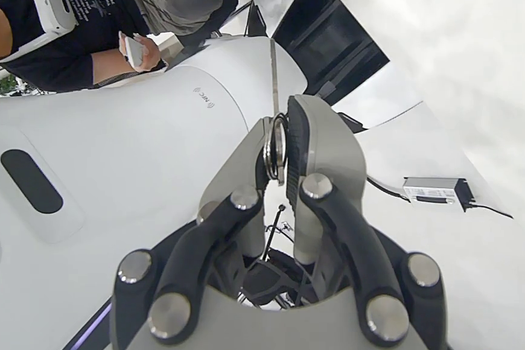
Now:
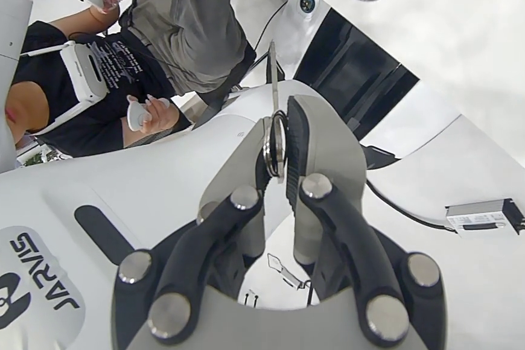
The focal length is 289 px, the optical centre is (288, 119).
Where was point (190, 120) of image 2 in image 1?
[165, 61]
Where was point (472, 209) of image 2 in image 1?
[427, 183]
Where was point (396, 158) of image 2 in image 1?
[364, 128]
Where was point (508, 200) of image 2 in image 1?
[462, 179]
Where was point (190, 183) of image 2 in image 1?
[134, 135]
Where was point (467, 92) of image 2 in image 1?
[433, 79]
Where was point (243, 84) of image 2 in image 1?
[223, 31]
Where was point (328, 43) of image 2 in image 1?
[314, 0]
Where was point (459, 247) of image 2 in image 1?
[410, 215]
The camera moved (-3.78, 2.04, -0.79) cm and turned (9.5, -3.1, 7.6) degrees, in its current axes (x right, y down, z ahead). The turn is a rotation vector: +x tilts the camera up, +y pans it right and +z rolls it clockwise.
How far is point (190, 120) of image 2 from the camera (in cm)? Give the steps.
Match in image 1: (165, 61)
Lens distortion: small
Without the rotation = (165, 61) rotated by (-9.5, 3.1, -7.6) degrees = (181, 125)
Parallax in x = 181 - 190 = -9 px, too small to triangulate
Depth ≈ 124.4 cm
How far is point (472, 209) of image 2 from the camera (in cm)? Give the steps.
Match in image 1: (427, 183)
Lens distortion: too large to triangulate
Depth ≈ 120.6 cm
